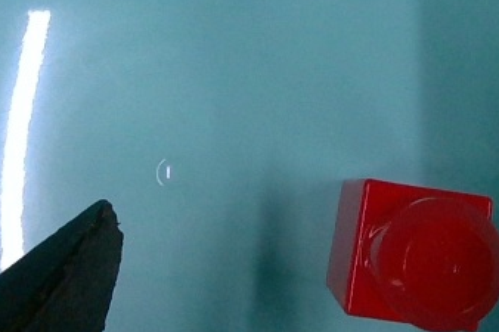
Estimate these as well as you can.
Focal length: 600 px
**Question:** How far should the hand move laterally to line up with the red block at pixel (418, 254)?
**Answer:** right 1.3 centimeters

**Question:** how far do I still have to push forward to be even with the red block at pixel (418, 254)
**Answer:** 1.1 centimeters

